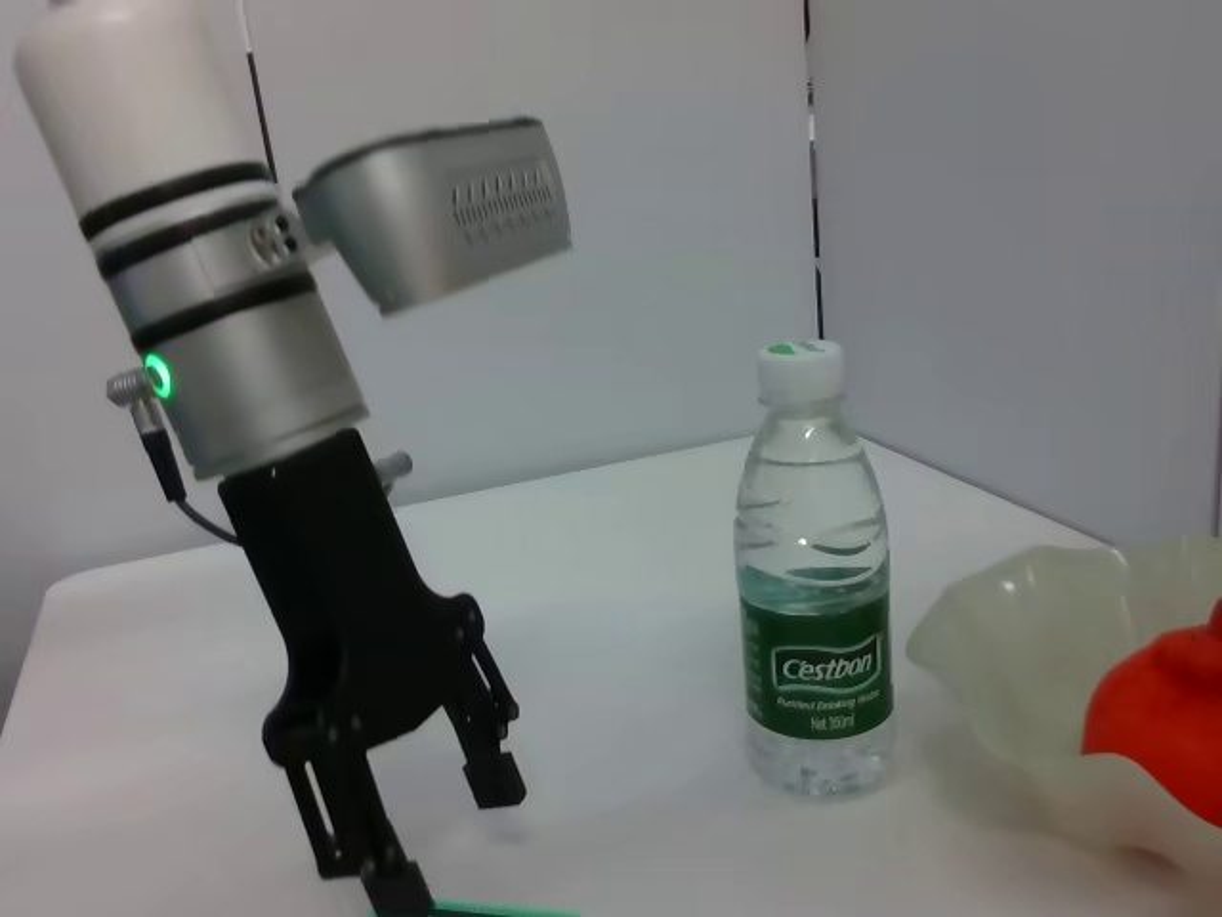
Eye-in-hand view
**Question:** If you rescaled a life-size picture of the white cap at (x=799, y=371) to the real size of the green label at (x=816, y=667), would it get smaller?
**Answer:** no

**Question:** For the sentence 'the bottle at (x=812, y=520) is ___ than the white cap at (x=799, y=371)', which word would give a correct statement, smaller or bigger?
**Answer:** bigger

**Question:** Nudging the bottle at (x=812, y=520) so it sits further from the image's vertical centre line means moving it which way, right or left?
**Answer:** right

